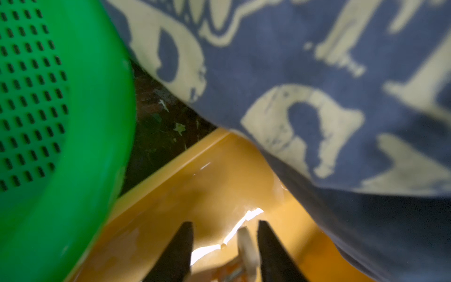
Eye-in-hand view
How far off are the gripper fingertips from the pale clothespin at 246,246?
Approximately 0.6 in.
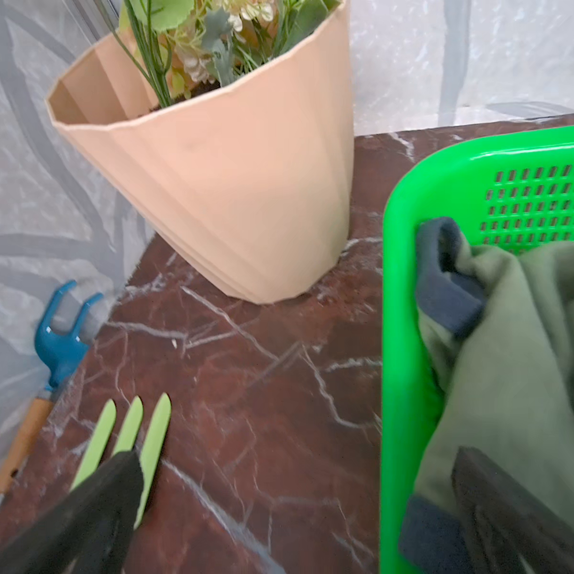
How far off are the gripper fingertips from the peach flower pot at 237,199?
Approximately 5.3 in.
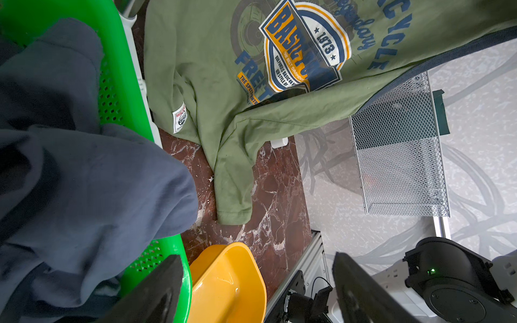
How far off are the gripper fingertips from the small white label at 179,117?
Approximately 9.8 in.
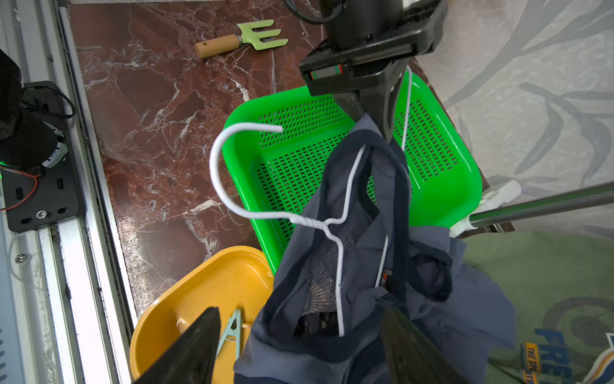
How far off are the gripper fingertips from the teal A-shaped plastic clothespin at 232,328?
Approximately 9.5 in.
